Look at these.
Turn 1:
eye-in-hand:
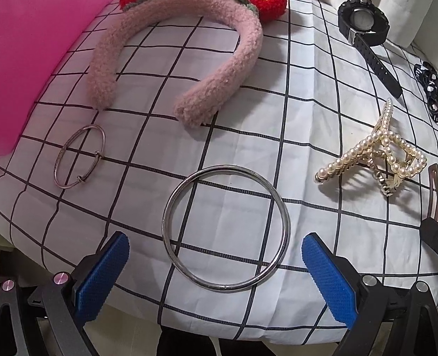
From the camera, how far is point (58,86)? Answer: 16.1 cm
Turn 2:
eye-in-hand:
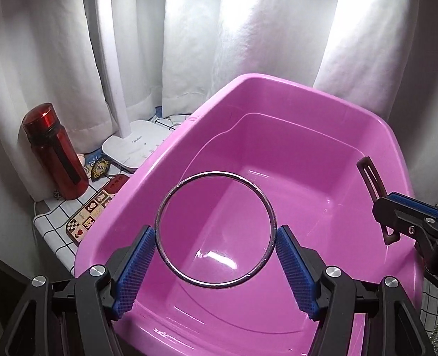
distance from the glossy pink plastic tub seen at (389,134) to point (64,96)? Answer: 55.9 cm
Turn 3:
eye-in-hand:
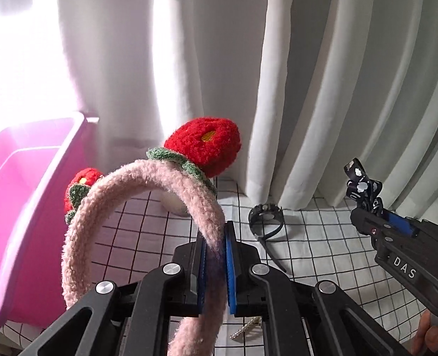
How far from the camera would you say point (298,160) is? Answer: 36.0 cm
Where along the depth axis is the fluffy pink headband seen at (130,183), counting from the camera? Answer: 12.2 cm
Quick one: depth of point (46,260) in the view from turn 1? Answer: 10.9 cm
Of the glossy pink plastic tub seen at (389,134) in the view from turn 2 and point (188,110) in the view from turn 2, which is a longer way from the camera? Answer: point (188,110) in the view from turn 2
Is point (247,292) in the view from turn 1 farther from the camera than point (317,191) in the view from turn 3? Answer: no
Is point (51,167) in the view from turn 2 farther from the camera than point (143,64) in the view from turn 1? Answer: yes
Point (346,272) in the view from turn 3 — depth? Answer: 34.6 cm
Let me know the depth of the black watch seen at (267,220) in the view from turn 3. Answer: 42.8 cm
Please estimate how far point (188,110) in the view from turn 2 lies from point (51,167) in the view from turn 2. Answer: 35.2 cm
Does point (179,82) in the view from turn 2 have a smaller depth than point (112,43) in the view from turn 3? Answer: no
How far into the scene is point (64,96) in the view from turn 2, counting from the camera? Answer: 32.4 cm
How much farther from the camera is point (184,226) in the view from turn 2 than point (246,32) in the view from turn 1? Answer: 11.9 cm
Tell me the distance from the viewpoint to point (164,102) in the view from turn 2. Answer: 48.9 cm
